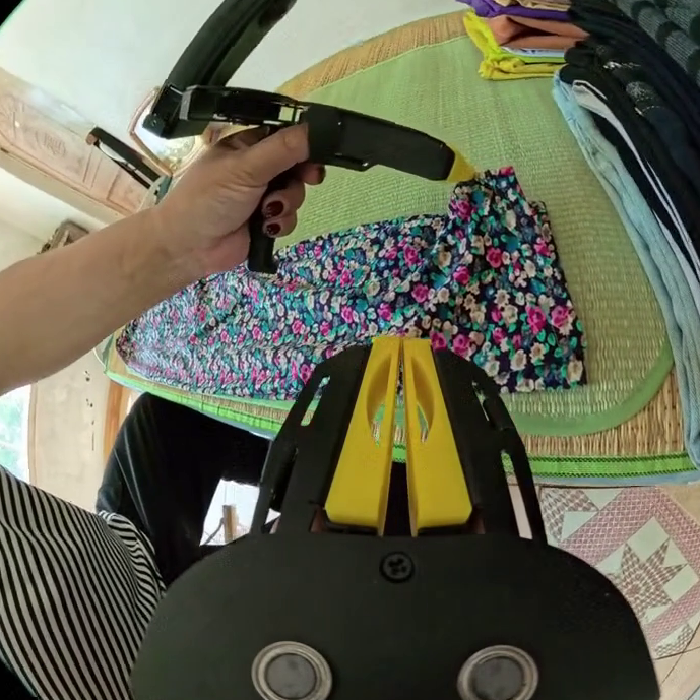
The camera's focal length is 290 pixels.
**Question:** How far is the spot at (186, 449) from me, looking through this camera, in centimetres? Return JSON.
**Answer:** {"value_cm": 47.9}

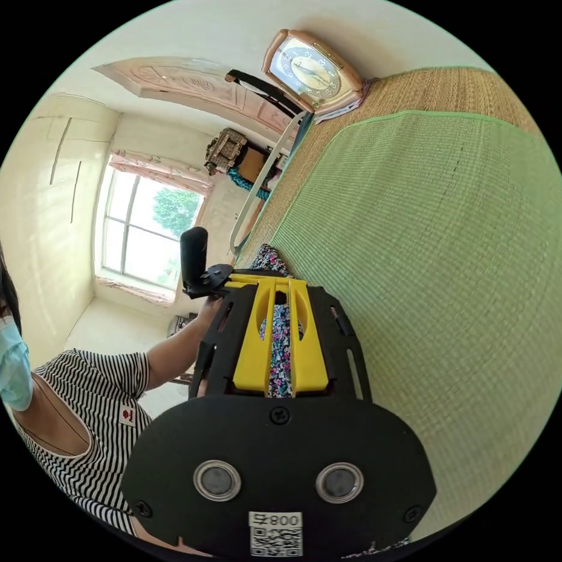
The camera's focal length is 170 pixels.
**Question:** How far is the spot at (211, 151) from me, looking through this camera, in centimetres? Return JSON.
**Answer:** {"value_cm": 131.2}

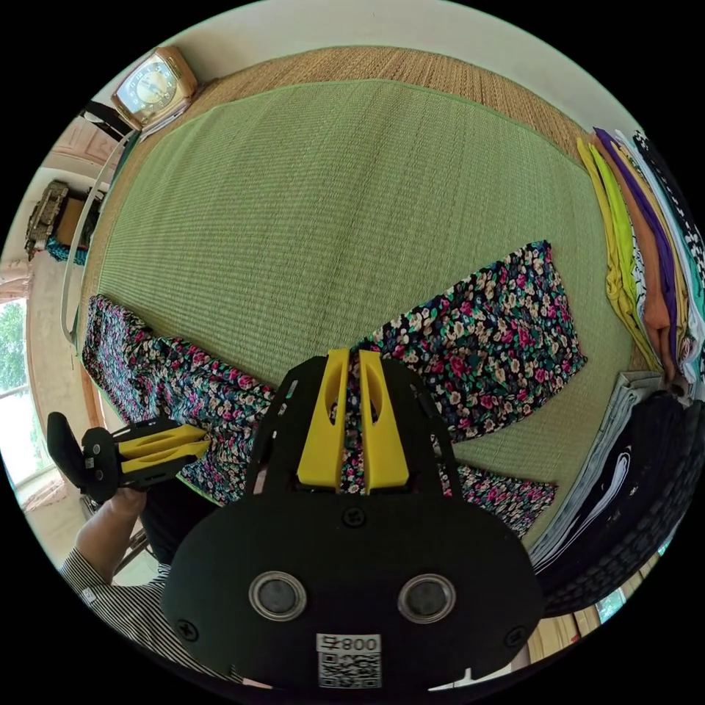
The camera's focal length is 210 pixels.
**Question:** How far is the spot at (508, 495) from me, looking through this camera, in centimetres? Return JSON.
**Answer:** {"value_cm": 16.9}

